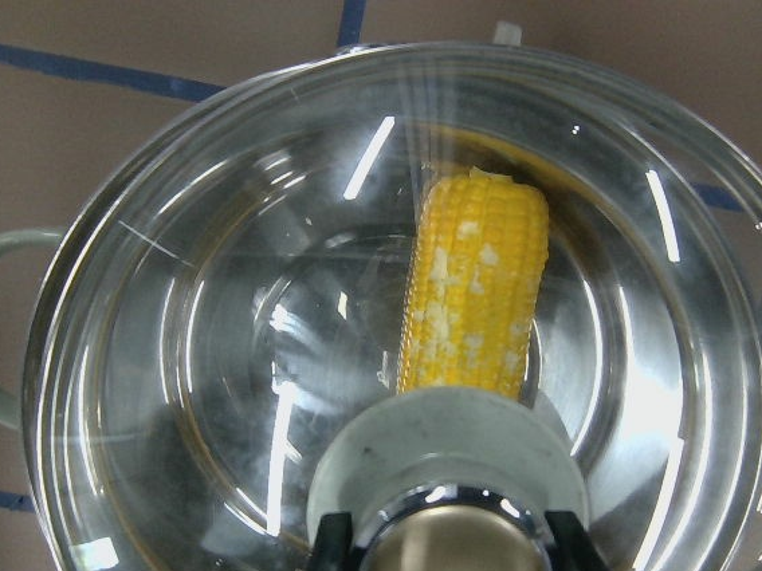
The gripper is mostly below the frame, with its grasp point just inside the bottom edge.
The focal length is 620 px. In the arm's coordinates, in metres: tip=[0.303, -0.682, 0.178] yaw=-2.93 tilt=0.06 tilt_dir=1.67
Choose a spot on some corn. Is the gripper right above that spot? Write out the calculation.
Corn: pixel (480, 254)
Where the gripper would land: (448, 550)
Error right in the picture ≈ 0.017 m
Error up in the picture ≈ 0.072 m
Picture right, in the arm's axes = (cos(yaw), sin(yaw)) = (cos(-2.93), sin(-2.93)) = (-0.978, -0.210)
Picture up, in the arm's axes = (-sin(yaw), cos(yaw)) = (0.210, -0.978)
Move = error right * picture right + error up * picture up = 0.017 * (-0.978, -0.210) + 0.072 * (0.210, -0.978) = (-0.002, -0.074) m
Target = tip + move = (0.303, -0.682) + (-0.002, -0.074) = (0.301, -0.756) m
Length of the move = sqrt((-0.002)^2 + (-0.074)^2) = 0.074 m
Lined up (within 0.02 m)? 0.074 >= 0.02, so no
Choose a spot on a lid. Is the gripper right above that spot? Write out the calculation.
Lid: pixel (218, 327)
Where the gripper would land: (448, 550)
Error right in the picture ≈ -0.094 m
Error up in the picture ≈ 0.040 m
Picture right, in the arm's axes = (cos(yaw), sin(yaw)) = (cos(-2.93), sin(-2.93)) = (-0.978, -0.210)
Picture up, in the arm's axes = (-sin(yaw), cos(yaw)) = (0.210, -0.978)
Move = error right * picture right + error up * picture up = -0.094 * (-0.978, -0.210) + 0.040 * (0.210, -0.978) = (0.100, -0.019) m
Target = tip + move = (0.303, -0.682) + (0.100, -0.019) = (0.403, -0.701) m
Length of the move = sqrt(0.100^2 + (-0.019)^2) = 0.102 m
Lined up (within 0.02 m)? 0.102 >= 0.02, so no
